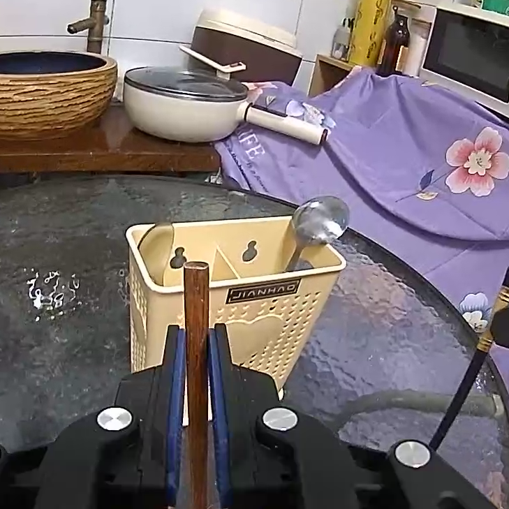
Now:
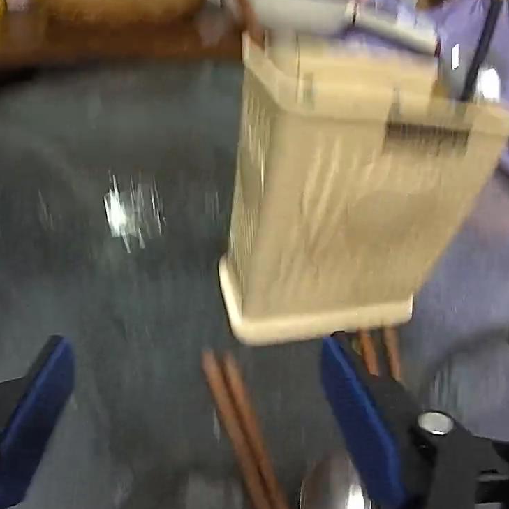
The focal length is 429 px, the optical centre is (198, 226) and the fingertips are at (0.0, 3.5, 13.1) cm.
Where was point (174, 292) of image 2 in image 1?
[102, 383]
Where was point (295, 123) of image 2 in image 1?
[159, 300]
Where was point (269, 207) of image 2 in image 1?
[152, 345]
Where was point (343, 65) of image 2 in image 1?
[203, 229]
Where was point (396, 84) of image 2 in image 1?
[251, 234]
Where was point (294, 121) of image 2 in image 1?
[159, 295]
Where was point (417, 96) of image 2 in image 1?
[270, 242]
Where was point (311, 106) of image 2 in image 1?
[168, 290]
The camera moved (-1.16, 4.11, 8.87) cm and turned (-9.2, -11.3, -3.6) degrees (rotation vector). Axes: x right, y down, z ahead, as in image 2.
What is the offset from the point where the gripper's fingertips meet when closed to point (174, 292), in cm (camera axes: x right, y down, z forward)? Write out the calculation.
Same point in image 1: (102, 383)
Lens distortion: too large to triangulate
Depth ≈ 28.1 cm
Right of the camera = (x − centre x) × depth / focal length = (174 − 198) × 28.1 / 429 = -1.6 cm
Down from the camera = (y − centre y) × depth / focal length = (292 − 226) × 28.1 / 429 = 4.3 cm
From the fingertips = (right, down, depth) − fingertips = (-1.6, 4.3, 28.1) − (0.0, 3.5, 13.1) = (-1.6, 0.8, 15.0) cm
Is that point where the fingertips would close? no
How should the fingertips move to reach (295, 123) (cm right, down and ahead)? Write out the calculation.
Same point in image 1: (159, 300)
Lens distortion: small
With the camera's turn undone = (159, 300) rotated by (9.2, 11.3, 3.6) degrees = (242, 230)
Shift in y = 230 − 123 = 107 px
Pixels from centre = 230 − 226 = 4 px
Depth = (focal length × move down − pixels from centre × move ahead) / shift = (429 × 4.11 − 4 × 8.87) / 107 = (1763.19 − 35.48) / 107 = 1727.71 / 107 = 16.1 cm
Right of the camera ≈ 3.8 cm
Down from the camera ≈ -4.0 cm
From the fingertips = (right, down, depth) − fingertips = (3.8, -4.0, 16.1) − (0.0, 3.5, 13.1) = (3.8, -7.5, 3.0) cm
Is that point where the fingertips would close? no
